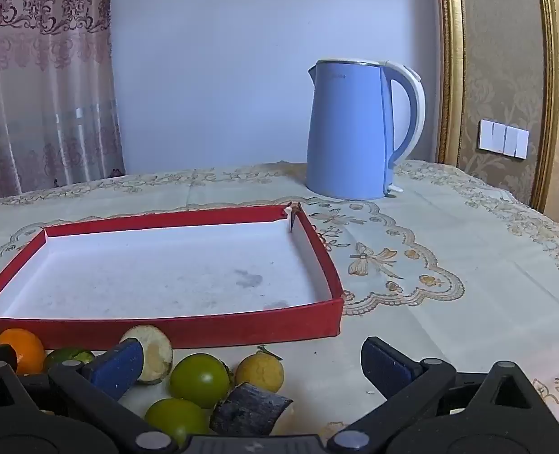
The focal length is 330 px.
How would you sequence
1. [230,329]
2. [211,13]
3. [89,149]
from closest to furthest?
[230,329] → [211,13] → [89,149]

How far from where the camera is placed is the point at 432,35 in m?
0.880

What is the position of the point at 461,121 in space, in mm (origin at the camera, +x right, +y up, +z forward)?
(544, 325, 872)

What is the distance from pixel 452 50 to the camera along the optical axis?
2.590ft

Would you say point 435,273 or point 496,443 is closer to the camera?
point 496,443

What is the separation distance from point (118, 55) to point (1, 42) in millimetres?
546

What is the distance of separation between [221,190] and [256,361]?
16.53 inches

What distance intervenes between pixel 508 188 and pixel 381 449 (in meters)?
1.115

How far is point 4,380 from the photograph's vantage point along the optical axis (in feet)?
0.183

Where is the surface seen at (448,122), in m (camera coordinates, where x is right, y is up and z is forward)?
(0.498, 0.314, 0.874)

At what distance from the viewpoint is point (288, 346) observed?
0.237 metres

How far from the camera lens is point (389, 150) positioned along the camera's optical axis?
53.2cm

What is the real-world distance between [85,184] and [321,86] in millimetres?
511

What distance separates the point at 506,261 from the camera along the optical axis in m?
0.361

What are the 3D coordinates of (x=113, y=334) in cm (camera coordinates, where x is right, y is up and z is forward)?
(-11.8, -7.5, 21.1)

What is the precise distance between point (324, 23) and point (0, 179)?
1.180 m

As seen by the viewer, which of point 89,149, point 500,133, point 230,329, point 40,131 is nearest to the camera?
point 230,329

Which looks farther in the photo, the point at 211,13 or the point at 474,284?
the point at 211,13

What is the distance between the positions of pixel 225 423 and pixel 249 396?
1.9cm

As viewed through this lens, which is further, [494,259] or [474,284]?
[494,259]

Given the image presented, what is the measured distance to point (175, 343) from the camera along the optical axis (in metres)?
0.227

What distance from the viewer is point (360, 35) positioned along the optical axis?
961 millimetres

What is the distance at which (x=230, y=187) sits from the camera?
1.923ft
